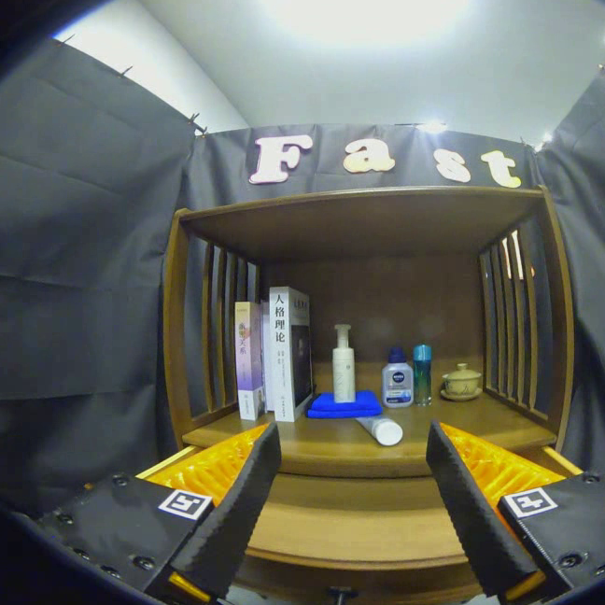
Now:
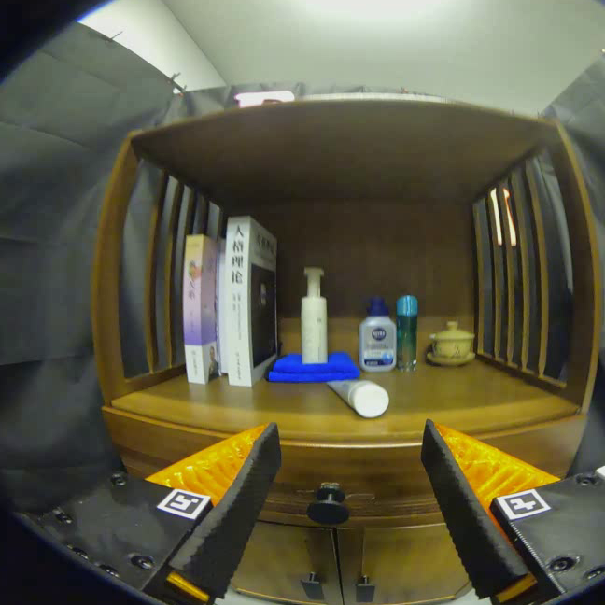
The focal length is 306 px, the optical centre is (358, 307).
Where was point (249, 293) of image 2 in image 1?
[291, 349]
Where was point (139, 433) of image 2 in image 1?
hidden
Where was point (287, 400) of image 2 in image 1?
[322, 433]
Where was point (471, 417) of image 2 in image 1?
hidden
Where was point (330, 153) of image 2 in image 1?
[351, 228]
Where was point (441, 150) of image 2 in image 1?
[444, 221]
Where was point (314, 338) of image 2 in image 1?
[344, 381]
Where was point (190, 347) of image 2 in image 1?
[243, 392]
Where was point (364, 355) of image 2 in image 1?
[386, 394]
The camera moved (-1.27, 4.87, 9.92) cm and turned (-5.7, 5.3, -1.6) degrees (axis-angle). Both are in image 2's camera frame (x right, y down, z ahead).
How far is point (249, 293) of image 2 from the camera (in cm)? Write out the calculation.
Same point in image 1: (291, 349)
Lens distortion: too large to triangulate
Depth by eye ≈ 40.4 cm
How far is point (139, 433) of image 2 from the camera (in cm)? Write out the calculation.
Same point in image 1: hidden, so can't triangulate
Depth by eye ≈ 23.6 cm
